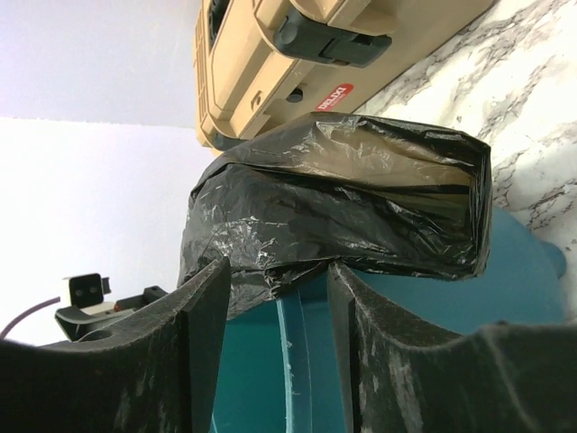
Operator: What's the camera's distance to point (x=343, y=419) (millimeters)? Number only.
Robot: 153
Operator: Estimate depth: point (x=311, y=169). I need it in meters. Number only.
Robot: 0.174
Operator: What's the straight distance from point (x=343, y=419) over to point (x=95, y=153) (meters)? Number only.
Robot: 0.927
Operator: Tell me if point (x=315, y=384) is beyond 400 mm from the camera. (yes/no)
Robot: No
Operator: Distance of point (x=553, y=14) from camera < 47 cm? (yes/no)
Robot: Yes
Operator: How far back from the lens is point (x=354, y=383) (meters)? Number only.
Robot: 0.088
